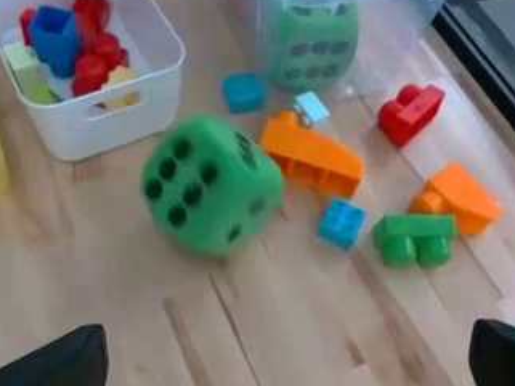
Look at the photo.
1. If the white bin at (82,130) must end up exactly halfway across the photo, which way does it travel, right or left?
right
2. In standard pixel coordinates, does the die at (210,178) have a larger x-coordinate than the blue block at (53,24)?
yes
3. Suppose the robot picks up the die at (210,178), then the blue block at (53,24). Which way does its hand move between the picks, right or left?
left
4. With y pointing up, when moving the mouse from the die at (210,178) to the blue block at (53,24), is the vertical offset negative or positive?
positive
5. If y counts upward from the bottom of the image, does min(y of the die at (210,178), y of the blue block at (53,24)) equal the y of the die at (210,178)?
yes
